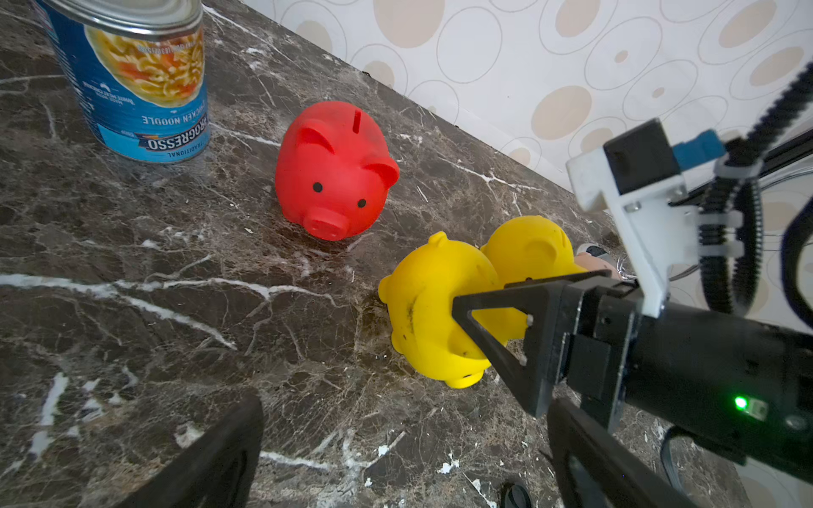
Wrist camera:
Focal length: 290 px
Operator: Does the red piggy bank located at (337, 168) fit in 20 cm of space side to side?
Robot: Yes.
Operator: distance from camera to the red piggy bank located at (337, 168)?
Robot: 8.6 in.
